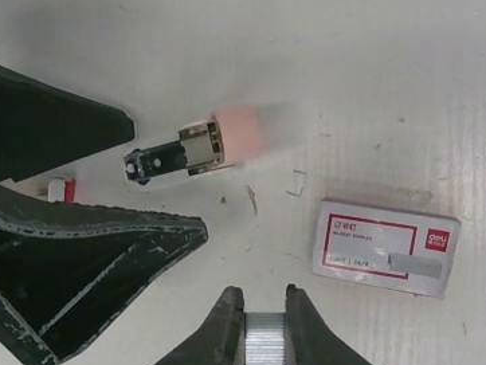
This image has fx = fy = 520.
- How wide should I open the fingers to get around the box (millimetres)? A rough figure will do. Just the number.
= 38
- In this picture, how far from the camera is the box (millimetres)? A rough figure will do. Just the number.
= 256
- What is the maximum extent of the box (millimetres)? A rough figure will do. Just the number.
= 66
